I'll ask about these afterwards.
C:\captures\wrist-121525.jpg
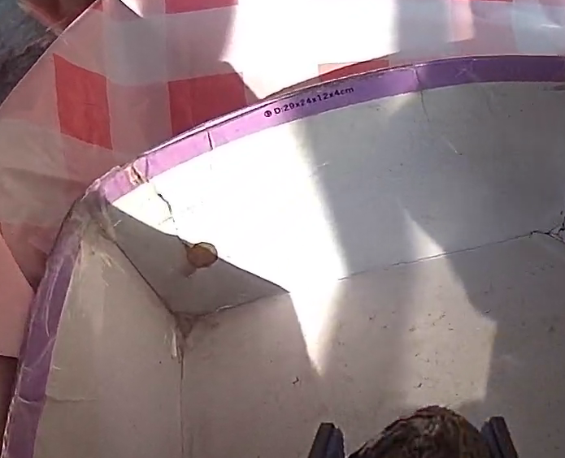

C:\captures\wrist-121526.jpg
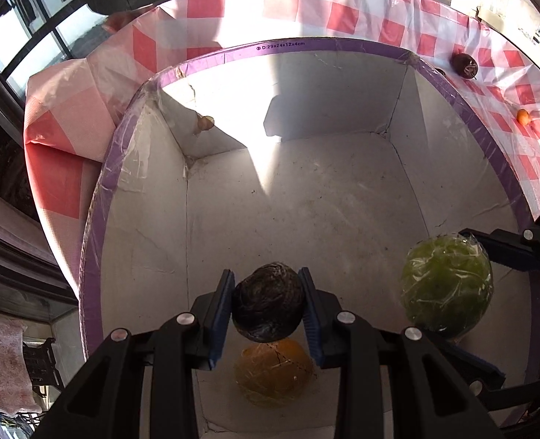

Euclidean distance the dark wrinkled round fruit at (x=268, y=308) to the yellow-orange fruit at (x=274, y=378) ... 81 millimeters
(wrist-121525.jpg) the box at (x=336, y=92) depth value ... 217 millimeters
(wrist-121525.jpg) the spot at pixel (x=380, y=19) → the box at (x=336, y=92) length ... 199 millimeters
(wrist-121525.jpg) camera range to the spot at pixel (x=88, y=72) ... 308 millimeters
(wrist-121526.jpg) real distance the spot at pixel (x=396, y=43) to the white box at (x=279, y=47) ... 349 millimeters
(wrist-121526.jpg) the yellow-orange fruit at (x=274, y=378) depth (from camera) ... 131 millimeters
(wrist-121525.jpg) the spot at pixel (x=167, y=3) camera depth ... 356 millimeters
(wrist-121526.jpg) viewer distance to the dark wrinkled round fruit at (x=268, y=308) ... 93 millimeters
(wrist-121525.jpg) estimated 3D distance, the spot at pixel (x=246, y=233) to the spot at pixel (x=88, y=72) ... 162 millimeters
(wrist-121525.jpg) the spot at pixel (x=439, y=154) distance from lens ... 231 millimeters
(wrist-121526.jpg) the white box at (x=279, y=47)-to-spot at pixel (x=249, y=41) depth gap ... 118 millimeters
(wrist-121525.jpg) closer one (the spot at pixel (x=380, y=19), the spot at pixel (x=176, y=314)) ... the spot at pixel (x=176, y=314)
